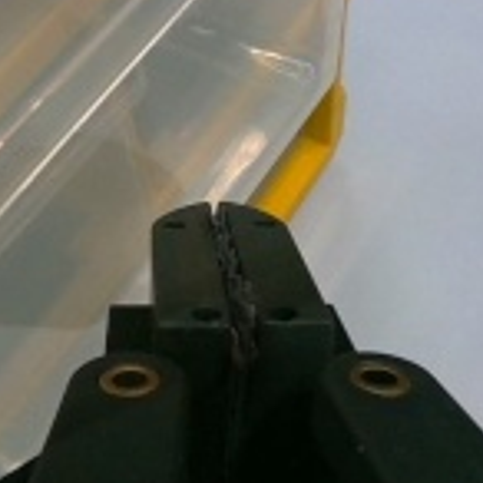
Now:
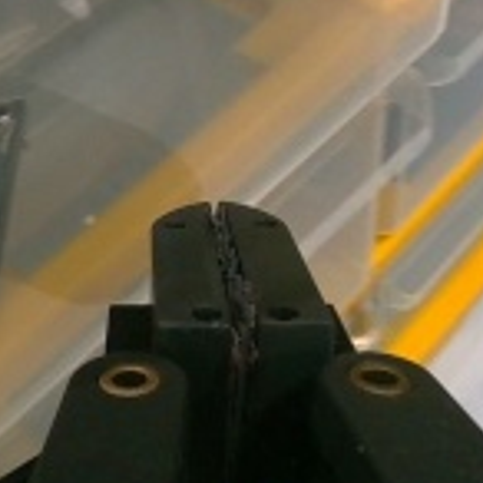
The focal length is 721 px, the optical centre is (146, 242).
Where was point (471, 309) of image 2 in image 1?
hidden
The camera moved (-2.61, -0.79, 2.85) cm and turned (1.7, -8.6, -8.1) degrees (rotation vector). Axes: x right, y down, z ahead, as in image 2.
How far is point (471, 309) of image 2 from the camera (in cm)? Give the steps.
Match in image 1: hidden, so can't triangulate
Depth ≈ 31.6 cm
